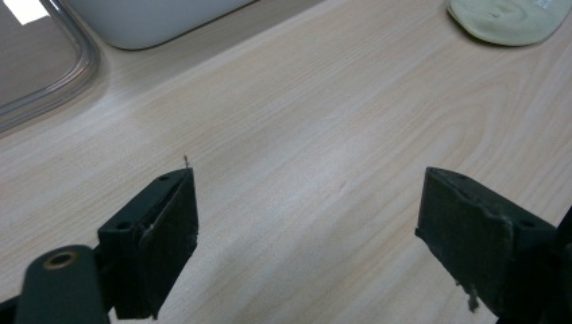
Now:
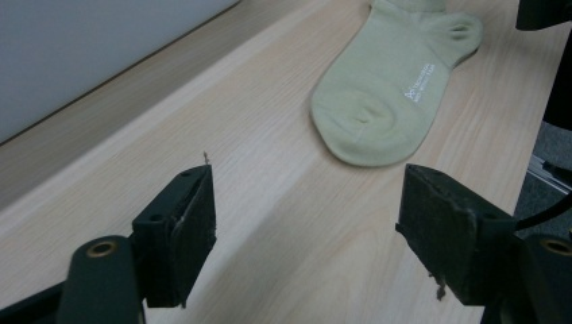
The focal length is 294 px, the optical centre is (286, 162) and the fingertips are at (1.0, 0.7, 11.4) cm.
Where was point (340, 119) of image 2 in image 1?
[474, 11]
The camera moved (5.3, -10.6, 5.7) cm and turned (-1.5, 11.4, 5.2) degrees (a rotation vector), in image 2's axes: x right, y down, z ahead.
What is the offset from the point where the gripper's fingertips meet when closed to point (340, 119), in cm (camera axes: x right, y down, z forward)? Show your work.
Match in image 1: (474, 11)
Lens distortion: small
With the camera's turn undone = (474, 11) rotated by (1.5, -11.4, -5.2) degrees = (389, 3)
Shift in y = 3 - 119 = -116 px
Pixels from centre = 3 - 162 = -159 px
Depth = (focal length × move down - pixels from centre × move ahead) / shift = (294 × (-10.6) - (-159) × 5.7) / (-116) = (-3116.4 - (-906.3)) / (-116) = -2210.1 / (-116) = 19.1 cm
Right of the camera = (x - centre x) × depth / focal length = (340 - 286) × 19.1 / 294 = 3.5 cm
Down from the camera = (y - centre y) × depth / focal length = (119 - 162) × 19.1 / 294 = -2.8 cm
Offset = (right, down, depth) - fingertips = (3.5, -2.8, 19.1) - (1.0, 0.7, 11.4) = (2.5, -3.5, 7.7) cm
Between the fingers? no
